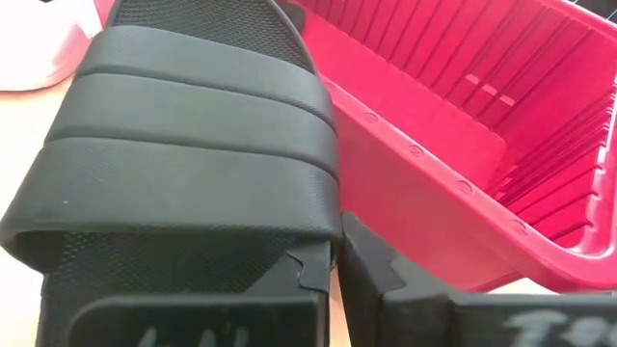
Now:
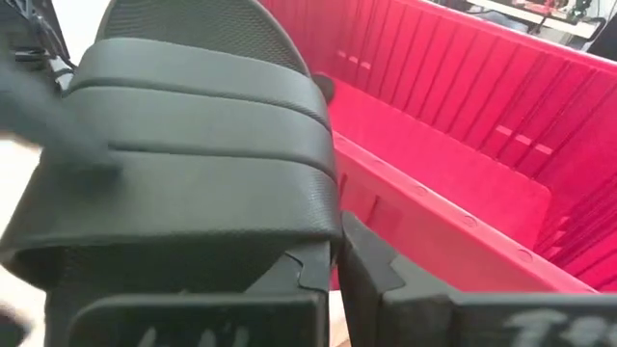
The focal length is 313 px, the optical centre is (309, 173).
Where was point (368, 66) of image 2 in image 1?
[342, 1]
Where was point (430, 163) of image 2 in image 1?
[396, 107]
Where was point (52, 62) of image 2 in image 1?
out of view
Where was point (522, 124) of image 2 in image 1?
[490, 74]
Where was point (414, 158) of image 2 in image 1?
[381, 101]
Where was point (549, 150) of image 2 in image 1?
[512, 102]
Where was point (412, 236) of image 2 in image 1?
[362, 169]
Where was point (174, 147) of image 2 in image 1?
moved
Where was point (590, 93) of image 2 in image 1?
[559, 45]
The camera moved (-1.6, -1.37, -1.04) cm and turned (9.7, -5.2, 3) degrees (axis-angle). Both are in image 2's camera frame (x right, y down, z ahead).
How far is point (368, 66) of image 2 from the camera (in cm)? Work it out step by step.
In image 1: (342, 1)
Lens distortion: small
With the camera's turn undone = (342, 1) rotated by (-9.7, 5.2, -3) degrees = (360, 61)
Disparity in x = 360 - 368 = -8 px, too small to triangulate
Depth by eye: about 64.8 cm
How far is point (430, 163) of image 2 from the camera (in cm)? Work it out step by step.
In image 1: (396, 107)
Lens distortion: small
With the camera's turn undone = (396, 107) rotated by (-9.7, 5.2, -3) degrees = (423, 155)
Disparity in y = 155 - 163 = -8 px, too small to triangulate
Depth by eye: about 54.4 cm
